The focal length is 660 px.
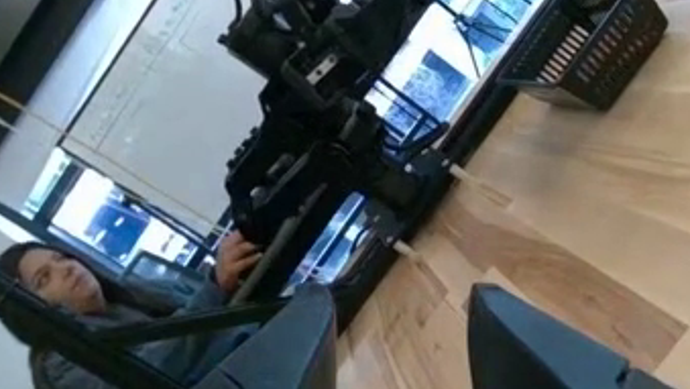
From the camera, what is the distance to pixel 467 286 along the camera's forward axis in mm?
565

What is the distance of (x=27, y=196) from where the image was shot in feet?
10.494

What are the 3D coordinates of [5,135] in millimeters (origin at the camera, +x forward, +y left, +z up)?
(3138, 1618, 281)

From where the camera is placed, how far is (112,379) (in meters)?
0.763

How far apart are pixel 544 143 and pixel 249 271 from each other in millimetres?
714

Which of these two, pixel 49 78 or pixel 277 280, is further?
pixel 49 78

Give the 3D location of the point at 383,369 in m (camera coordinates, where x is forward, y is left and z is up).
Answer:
(0.615, -0.036, -0.163)

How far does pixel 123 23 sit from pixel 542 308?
10.010 feet

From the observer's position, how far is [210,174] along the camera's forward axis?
10.600ft

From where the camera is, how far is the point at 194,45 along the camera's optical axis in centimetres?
310.6

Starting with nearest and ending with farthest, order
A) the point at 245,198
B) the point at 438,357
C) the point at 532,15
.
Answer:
the point at 438,357 → the point at 532,15 → the point at 245,198

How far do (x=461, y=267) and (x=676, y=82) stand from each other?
237mm

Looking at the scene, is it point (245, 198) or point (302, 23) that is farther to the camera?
point (245, 198)

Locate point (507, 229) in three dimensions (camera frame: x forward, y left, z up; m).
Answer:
(0.564, -0.139, -0.030)

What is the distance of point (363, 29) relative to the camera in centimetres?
59.4

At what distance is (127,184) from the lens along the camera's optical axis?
320.2 centimetres

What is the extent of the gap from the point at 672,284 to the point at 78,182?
3257 mm

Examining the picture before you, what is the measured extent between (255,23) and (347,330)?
35.8 centimetres

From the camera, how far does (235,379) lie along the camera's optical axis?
2.79 inches

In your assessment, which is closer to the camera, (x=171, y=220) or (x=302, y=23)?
(x=302, y=23)

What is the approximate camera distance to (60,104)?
3.157m

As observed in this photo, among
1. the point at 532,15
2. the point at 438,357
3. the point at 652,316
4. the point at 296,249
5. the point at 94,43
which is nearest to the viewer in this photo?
the point at 652,316

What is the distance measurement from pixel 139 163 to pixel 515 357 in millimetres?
3279
